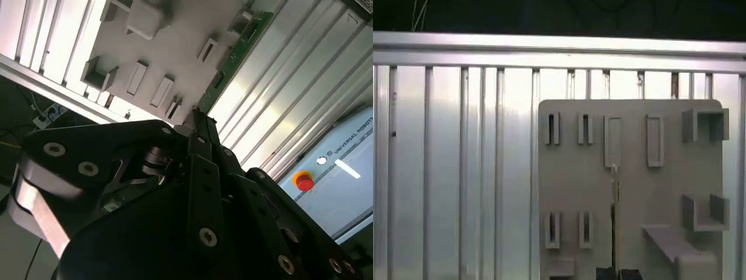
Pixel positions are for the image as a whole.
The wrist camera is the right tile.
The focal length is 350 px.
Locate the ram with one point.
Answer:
(614,198)

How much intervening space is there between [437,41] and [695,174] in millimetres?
326

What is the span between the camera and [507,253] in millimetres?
401

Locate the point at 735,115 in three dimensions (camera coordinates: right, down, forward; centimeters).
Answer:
(20.4, -2.9, 39.1)

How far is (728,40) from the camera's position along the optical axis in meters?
1.214

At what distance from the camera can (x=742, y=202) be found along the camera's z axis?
1.270 feet

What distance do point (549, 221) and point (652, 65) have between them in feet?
0.686

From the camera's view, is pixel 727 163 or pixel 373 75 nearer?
pixel 727 163

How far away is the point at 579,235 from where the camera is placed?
37.1 centimetres

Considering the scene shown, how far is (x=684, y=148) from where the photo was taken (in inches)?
15.18

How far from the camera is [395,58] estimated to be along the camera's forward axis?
16.26 inches

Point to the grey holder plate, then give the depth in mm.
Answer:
[579,172], 392 mm

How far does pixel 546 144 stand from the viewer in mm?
395

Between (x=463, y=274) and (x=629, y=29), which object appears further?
(x=629, y=29)

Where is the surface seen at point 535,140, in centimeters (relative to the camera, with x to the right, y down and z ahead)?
(-2.7, 0.1, 40.2)

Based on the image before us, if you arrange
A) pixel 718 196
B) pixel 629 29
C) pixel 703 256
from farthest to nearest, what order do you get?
pixel 629 29
pixel 718 196
pixel 703 256

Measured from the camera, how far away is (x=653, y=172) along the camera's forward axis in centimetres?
38.6

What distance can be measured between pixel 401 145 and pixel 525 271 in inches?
7.82

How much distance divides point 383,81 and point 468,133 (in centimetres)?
11.1
